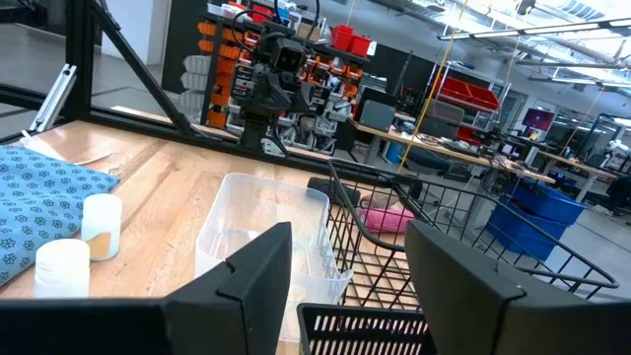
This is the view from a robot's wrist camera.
Q: Say how much deeper pixel column 547, row 31 sits than pixel column 242, row 304. In cm, please.
A: Something like 393 cm.
Q: Does the camera see pixel column 212, row 161 from a shorter distance than pixel column 512, row 45? Write 1 for yes and 0 for no.
A: 1
Q: From the camera's viewpoint, is pixel column 56, row 83 closer in than pixel column 479, row 24? Write 1 for yes and 0 for no.
A: 1
Q: Depth of pixel column 622, row 164 from the viewer (cm)?
A: It's 416 cm away.
